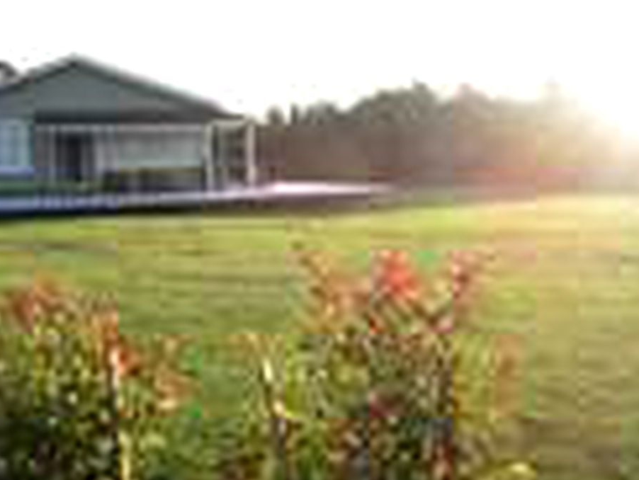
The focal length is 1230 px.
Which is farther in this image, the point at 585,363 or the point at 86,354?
the point at 585,363

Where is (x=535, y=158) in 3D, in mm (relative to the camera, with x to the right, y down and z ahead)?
(5982, -2268, 34094)

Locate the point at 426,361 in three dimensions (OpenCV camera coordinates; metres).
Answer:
(0.37, 0.42, 4.20)

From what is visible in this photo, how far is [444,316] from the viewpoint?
4.27 metres

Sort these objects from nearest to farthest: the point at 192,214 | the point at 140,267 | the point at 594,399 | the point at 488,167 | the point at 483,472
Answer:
the point at 483,472 → the point at 594,399 → the point at 140,267 → the point at 192,214 → the point at 488,167

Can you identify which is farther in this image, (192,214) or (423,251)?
(192,214)

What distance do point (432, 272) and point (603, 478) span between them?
23.4 feet

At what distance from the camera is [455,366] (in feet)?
13.9

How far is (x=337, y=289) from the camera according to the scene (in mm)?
4502

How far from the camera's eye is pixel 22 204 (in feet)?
92.2

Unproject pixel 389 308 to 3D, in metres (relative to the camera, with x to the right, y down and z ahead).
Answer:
(0.25, 0.24, 4.31)

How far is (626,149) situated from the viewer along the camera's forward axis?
31.9 m

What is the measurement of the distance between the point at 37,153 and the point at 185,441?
25.8 meters

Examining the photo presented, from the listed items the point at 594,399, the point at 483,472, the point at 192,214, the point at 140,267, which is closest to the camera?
the point at 483,472

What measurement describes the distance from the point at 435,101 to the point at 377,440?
3410 cm

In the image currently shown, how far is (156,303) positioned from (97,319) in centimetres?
580

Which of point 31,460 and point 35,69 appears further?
point 35,69

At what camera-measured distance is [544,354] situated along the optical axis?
8272 millimetres

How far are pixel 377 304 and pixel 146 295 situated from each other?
7.13m

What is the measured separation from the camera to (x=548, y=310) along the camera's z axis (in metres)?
10.2

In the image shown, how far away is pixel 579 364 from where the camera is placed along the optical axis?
7.92 m

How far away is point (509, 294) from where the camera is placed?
437 inches

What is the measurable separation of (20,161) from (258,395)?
2525 cm
